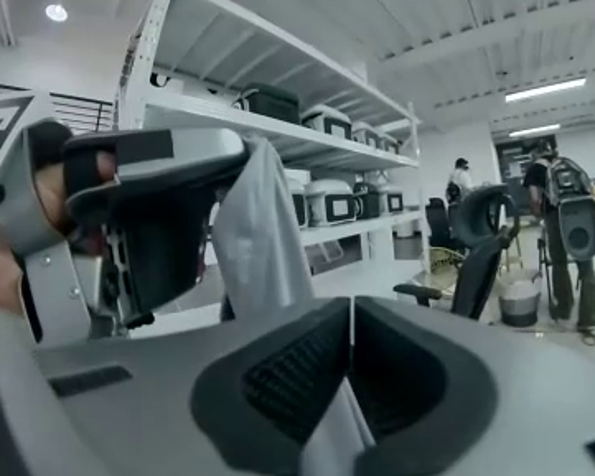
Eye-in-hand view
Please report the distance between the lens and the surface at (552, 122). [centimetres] Roughly 296 cm.
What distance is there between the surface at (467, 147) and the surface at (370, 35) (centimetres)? Just about 351 cm.
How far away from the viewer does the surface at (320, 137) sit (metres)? 1.02 m.
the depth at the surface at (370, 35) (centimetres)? About 193 cm.
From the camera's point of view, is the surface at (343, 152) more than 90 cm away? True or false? true
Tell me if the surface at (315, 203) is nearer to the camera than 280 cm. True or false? true
